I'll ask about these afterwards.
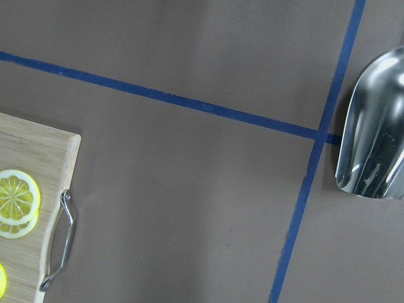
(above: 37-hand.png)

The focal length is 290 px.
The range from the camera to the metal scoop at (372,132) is 28 cm.
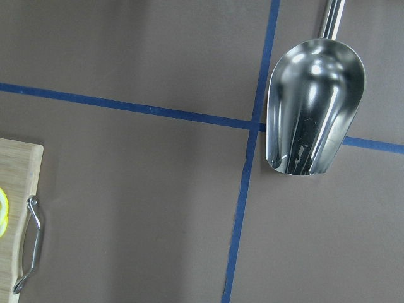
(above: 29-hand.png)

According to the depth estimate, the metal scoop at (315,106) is 32 cm from the camera.
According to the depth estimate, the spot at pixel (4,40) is 36 cm from the camera.
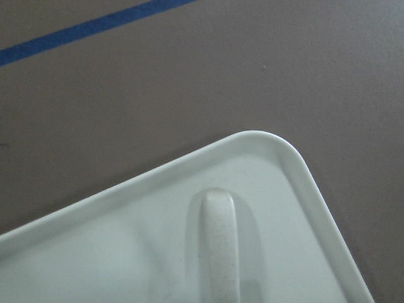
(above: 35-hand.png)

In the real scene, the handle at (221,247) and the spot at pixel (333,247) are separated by 7 cm, point to point.
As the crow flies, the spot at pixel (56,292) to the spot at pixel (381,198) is 20 cm.
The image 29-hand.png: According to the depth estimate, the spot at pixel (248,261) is 35 cm from the camera.
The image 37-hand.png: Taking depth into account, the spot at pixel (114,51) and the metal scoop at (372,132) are 28 cm apart.
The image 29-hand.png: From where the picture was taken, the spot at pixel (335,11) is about 34 cm away.
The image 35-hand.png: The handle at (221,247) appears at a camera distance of 17 cm.
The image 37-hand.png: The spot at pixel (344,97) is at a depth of 30 cm.
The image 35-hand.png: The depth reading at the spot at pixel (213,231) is 17 cm.
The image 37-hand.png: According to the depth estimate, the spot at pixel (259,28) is 30 cm from the camera.
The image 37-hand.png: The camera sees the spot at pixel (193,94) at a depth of 31 cm.
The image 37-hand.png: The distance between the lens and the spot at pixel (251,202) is 31 cm.
